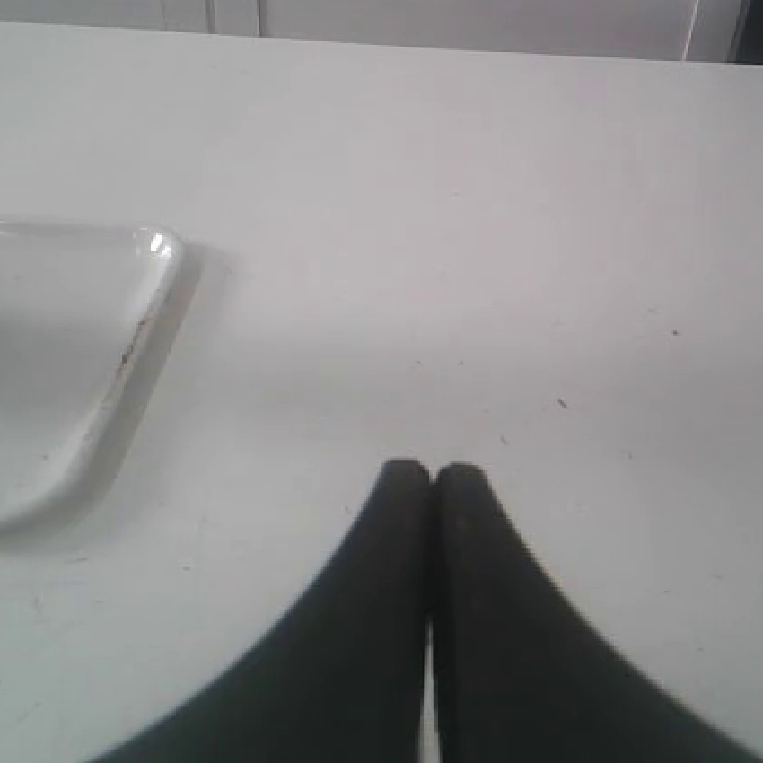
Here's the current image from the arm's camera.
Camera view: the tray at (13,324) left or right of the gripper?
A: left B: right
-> A
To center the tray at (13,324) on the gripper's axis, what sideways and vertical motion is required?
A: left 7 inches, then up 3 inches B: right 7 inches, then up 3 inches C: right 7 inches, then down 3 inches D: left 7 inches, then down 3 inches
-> D
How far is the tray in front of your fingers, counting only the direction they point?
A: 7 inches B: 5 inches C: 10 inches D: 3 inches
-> C
